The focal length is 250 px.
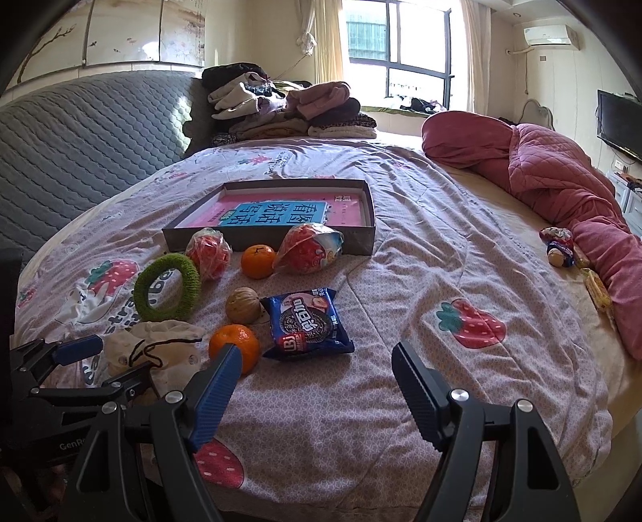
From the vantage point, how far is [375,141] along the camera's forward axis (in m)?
1.062

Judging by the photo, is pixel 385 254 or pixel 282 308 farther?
pixel 385 254

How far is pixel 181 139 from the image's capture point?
98.4cm

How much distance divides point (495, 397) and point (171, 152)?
1378 millimetres

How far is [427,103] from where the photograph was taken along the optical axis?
2330 mm

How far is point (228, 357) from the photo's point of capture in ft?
0.329

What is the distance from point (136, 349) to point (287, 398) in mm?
112

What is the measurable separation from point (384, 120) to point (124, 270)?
296.8 centimetres

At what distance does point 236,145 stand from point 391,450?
1.204 meters

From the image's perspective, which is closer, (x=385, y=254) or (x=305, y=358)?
(x=305, y=358)

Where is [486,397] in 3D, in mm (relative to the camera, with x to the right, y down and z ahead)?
(130, 90, 142)

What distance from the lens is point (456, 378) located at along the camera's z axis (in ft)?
0.524

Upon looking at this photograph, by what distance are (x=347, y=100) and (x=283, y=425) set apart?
1434 mm

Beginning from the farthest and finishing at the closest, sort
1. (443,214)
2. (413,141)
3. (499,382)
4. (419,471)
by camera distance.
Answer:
1. (413,141)
2. (443,214)
3. (499,382)
4. (419,471)

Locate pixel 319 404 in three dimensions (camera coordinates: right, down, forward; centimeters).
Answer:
(0.0, 8.3, 15.2)

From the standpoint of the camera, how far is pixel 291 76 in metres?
2.021

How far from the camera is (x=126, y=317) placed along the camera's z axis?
20.9cm

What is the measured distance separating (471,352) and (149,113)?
1.344 meters

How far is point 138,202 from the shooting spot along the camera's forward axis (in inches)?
19.71

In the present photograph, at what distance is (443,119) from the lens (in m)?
0.706

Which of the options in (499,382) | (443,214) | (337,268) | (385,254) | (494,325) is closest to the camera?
(499,382)

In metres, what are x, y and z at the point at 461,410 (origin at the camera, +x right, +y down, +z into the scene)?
(0.046, 0.042, 0.062)

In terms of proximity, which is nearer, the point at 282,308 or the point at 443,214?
the point at 282,308
